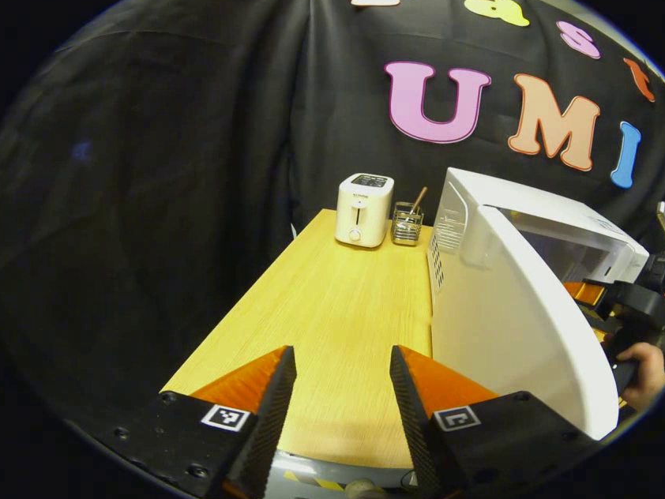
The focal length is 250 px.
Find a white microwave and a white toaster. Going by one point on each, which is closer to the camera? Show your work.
White microwave: pixel (520, 241), depth ≈ 20.4 cm
White toaster: pixel (365, 189), depth ≈ 57.8 cm
Depths: 20.4 < 57.8
Closer to the camera: white microwave
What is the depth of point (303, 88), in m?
0.68
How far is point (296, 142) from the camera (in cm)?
77.5
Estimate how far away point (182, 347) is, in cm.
49.1
